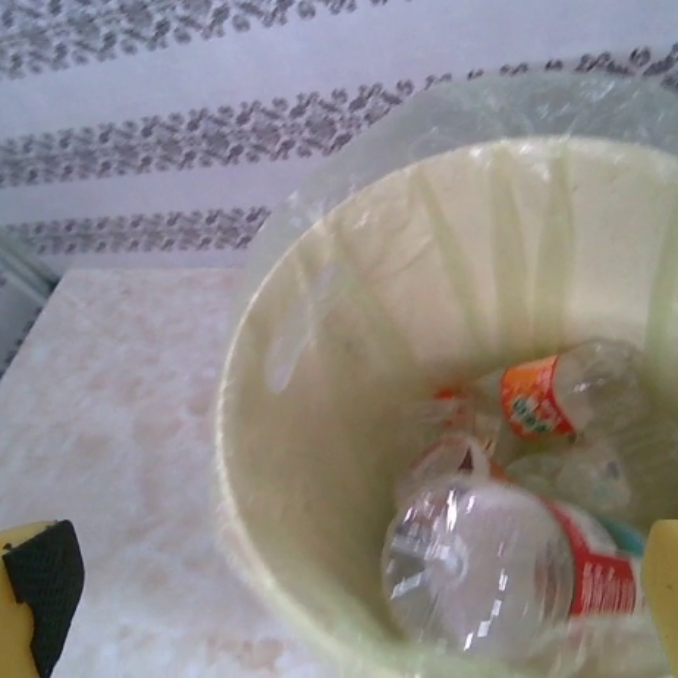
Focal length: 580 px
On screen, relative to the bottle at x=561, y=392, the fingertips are lower.
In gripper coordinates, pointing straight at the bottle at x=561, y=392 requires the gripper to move down.
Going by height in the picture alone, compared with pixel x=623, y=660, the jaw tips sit higher.
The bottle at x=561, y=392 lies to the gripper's right.
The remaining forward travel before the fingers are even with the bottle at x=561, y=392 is 26.6 cm.
